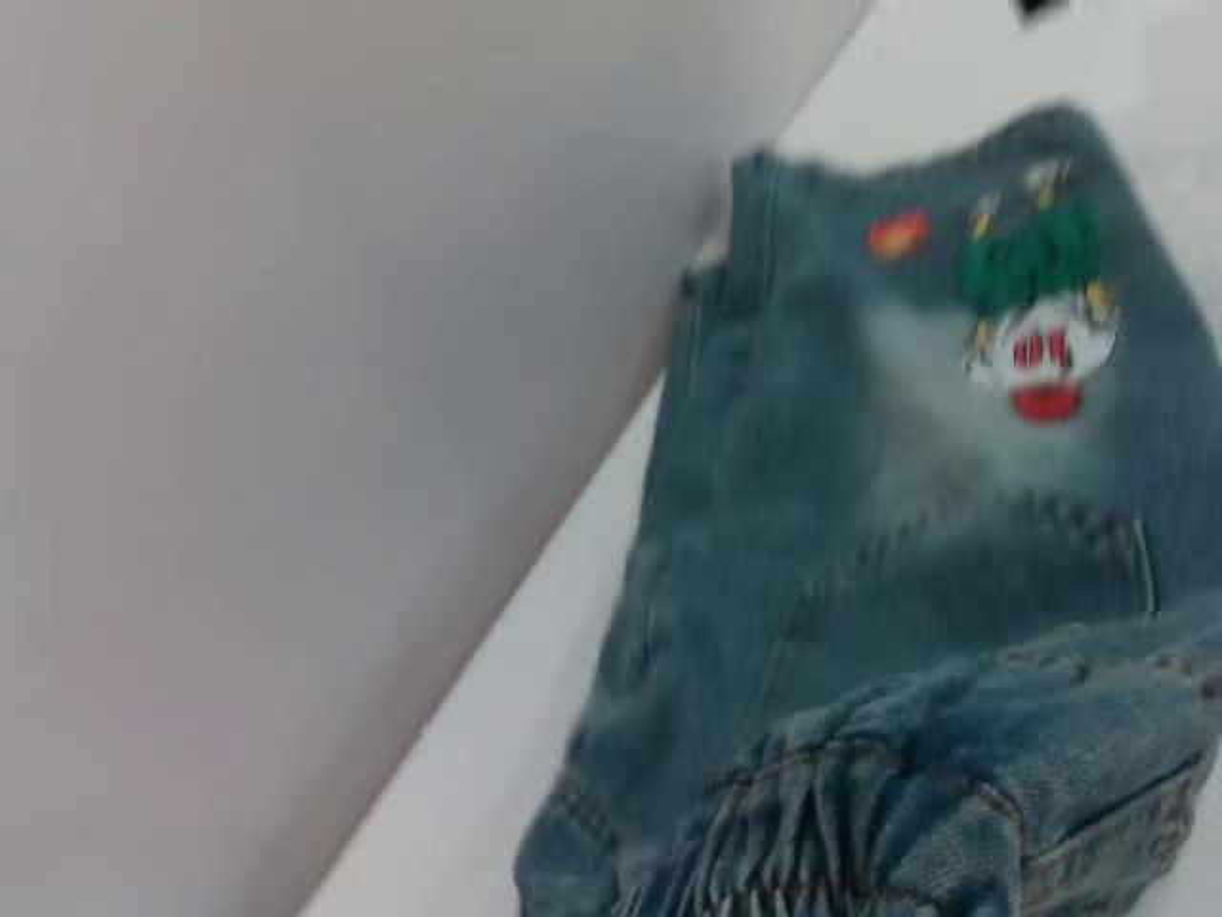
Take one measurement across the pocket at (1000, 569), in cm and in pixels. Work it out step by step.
Actual size ≈ 12.4 cm
Endpoints: (780, 634), (1141, 528)
Size in pixels = sqrt((1141 - 780)^2 + (634 - 528)^2) = 376 px
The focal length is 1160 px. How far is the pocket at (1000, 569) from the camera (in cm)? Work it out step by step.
Depth = focal length * actual size / size in pixels = 1160 * 12.4 / 376 = 38.3 cm
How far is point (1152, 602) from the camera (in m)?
0.373
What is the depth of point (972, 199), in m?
0.540
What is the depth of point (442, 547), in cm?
44.4
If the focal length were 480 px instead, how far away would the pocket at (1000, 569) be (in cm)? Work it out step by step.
Depth = focal length * actual size / size in pixels = 480 * 12.4 / 376 = 15.8 cm
